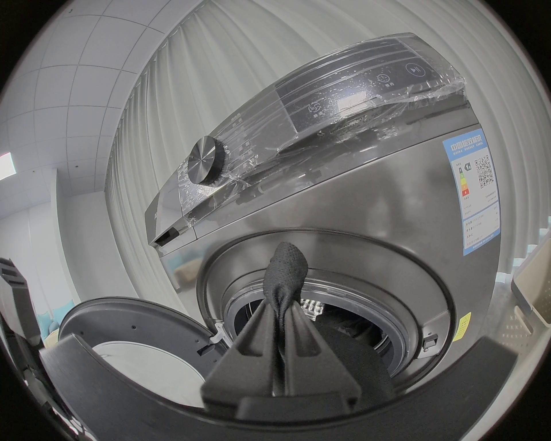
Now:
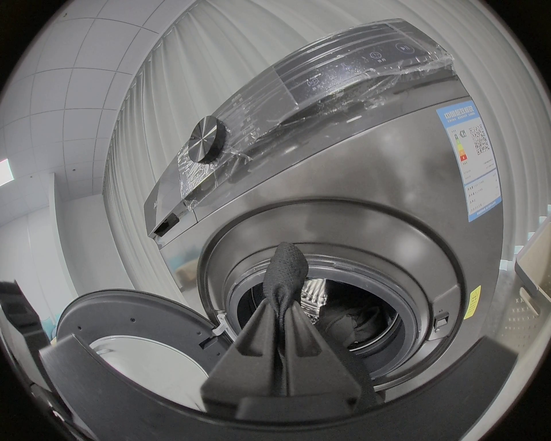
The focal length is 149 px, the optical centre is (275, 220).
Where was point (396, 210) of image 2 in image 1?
[391, 244]
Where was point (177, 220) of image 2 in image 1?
[177, 233]
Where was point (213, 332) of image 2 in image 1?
[211, 339]
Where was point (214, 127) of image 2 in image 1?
[213, 148]
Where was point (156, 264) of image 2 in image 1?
[156, 265]
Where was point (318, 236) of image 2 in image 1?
[314, 263]
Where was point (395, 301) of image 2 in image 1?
[384, 325]
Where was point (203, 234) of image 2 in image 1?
[202, 251]
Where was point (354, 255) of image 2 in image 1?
[348, 281]
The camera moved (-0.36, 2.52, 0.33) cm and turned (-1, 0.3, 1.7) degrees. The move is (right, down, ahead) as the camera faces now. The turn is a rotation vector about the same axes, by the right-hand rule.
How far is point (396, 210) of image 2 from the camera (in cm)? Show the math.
Same point in image 1: (391, 244)
Lens distortion: too large to triangulate
Estimated depth ≈ 10.9 cm
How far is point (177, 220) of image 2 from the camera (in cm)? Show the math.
Same point in image 1: (177, 233)
Lens distortion: too large to triangulate
Estimated depth ≈ 22.6 cm
